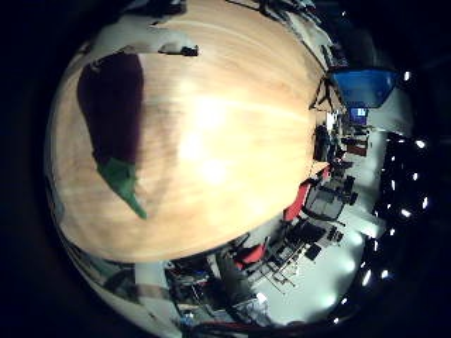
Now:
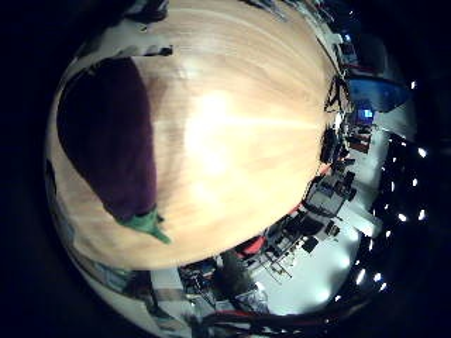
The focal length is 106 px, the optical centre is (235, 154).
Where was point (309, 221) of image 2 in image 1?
[310, 228]
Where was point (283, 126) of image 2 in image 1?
[262, 111]
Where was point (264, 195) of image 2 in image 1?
[249, 181]
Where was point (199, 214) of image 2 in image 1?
[178, 192]
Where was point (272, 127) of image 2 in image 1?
[249, 111]
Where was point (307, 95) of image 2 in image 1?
[287, 87]
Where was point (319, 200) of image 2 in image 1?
[320, 207]
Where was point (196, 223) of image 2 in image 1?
[176, 202]
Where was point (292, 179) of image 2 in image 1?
[280, 170]
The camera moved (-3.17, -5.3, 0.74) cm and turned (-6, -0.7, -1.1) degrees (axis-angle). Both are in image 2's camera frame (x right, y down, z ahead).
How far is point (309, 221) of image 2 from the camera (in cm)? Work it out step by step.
Same point in image 1: (310, 228)
Lens distortion: too large to triangulate
Depth by eye ≈ 183.1 cm
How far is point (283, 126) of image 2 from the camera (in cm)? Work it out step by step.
Same point in image 1: (262, 111)
Lens distortion: small
With the camera's turn undone = (262, 111) rotated by (6, 0.7, 1.1) degrees = (266, 98)
Parallax in y = 98 - 126 = -28 px
Pixels from centre = 98 - 154 = -56 px
Depth = (focal length · move down - pixels from centre · move ahead) / parallax = (106 · (-5.3) - (-56) · 0.74) / (-28) = (-561.8 - (-41.44)) / (-28) = -520.36 / (-28) = 18.6 cm
